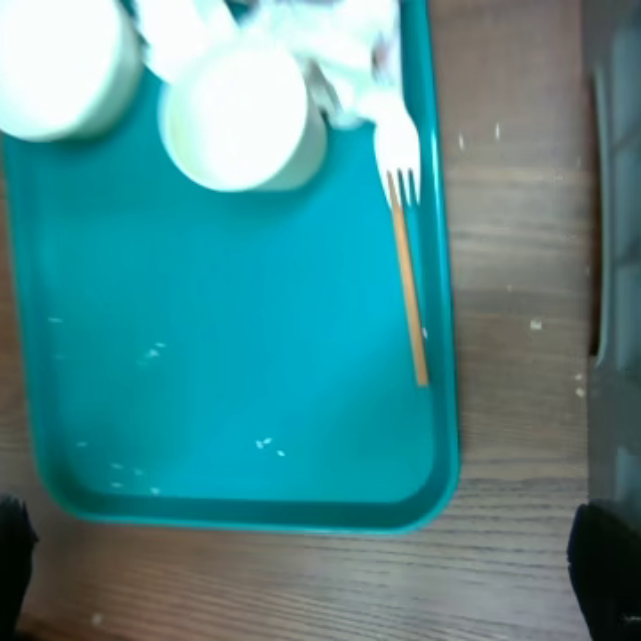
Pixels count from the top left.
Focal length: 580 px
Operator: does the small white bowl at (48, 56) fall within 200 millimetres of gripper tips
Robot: no
